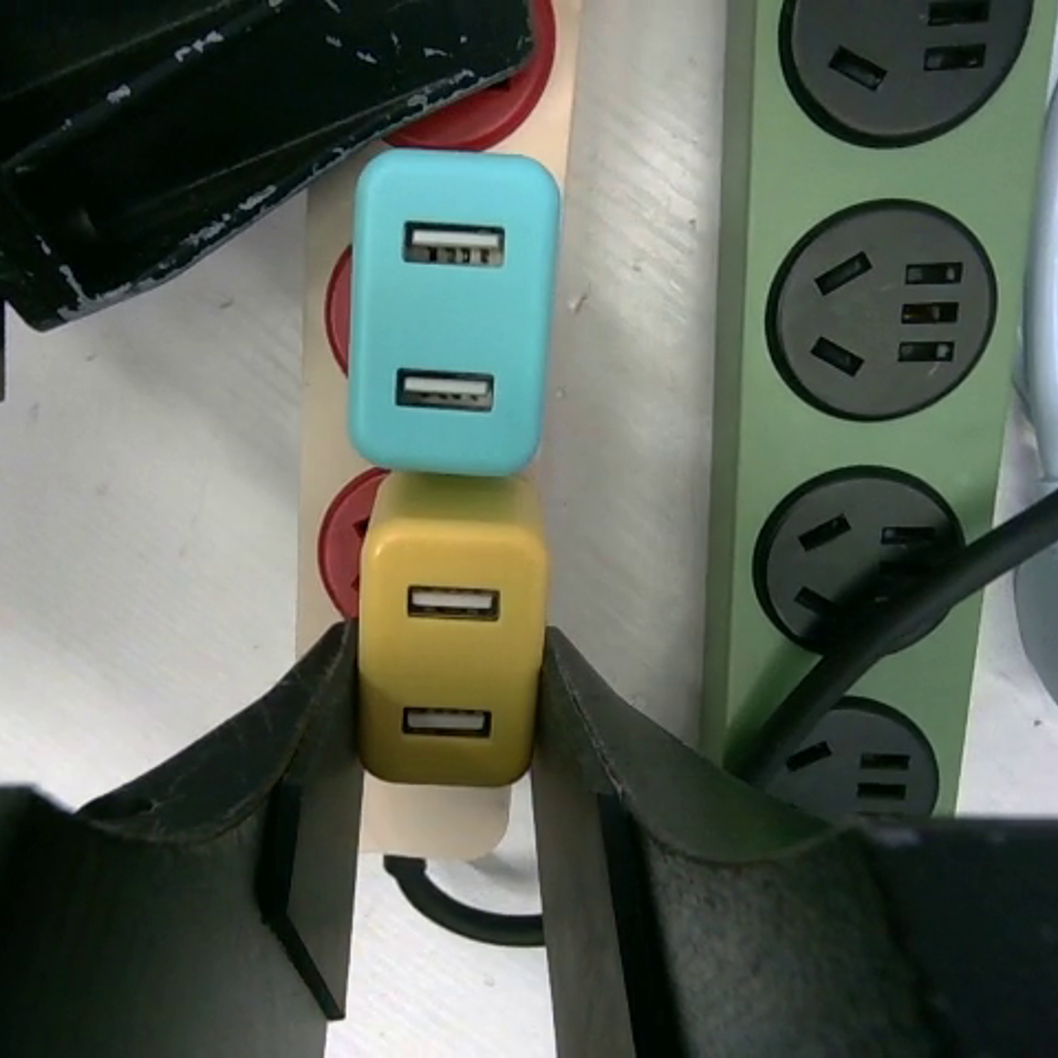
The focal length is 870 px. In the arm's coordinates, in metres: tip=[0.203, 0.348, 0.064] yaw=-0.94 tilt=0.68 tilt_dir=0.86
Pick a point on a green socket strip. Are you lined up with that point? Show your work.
Green socket strip: pixel (867, 320)
Spot straight below the gripper: (448, 647)
Gap right in the image ≈ 0.068 m
Gap up in the image ≈ 0.056 m
Image right, in the arm's axes = (cos(yaw), sin(yaw)) = (cos(-0.94), sin(-0.94)) = (0.590, -0.808)
Image up, in the arm's axes = (-sin(yaw), cos(yaw)) = (0.808, 0.590)
Move = gap right × image right + gap up × image up = 0.068 × (0.590, -0.808) + 0.056 × (0.808, 0.590) = (0.085, -0.022) m
Goal = tip + move = (0.203, 0.348) + (0.085, -0.022) = (0.288, 0.326) m
Length of the move = √(0.085² + (-0.022)²) = 0.088 m
Lined up (within 0.02 m)? 0.088 ≥ 0.02, so no
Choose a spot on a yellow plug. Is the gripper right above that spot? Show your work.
Yellow plug: pixel (455, 545)
Spot straight below the gripper: (448, 647)
Gap right in the image ≈ 0.005 m
Gap up in the image ≈ 0.024 m
Image right, in the arm's axes = (cos(yaw), sin(yaw)) = (cos(-0.94), sin(-0.94)) = (0.590, -0.808)
Image up, in the arm's axes = (-sin(yaw), cos(yaw)) = (0.808, 0.590)
Move = gap right × image right + gap up × image up = 0.005 × (0.590, -0.808) + 0.024 × (0.808, 0.590) = (0.022, 0.010) m
Goal = tip + move = (0.203, 0.348) + (0.022, 0.010) = (0.225, 0.358) m
Length of the move = √(0.022² + 0.010²) = 0.024 m
Lined up (within 0.02 m)? 0.024 ≥ 0.02, so no
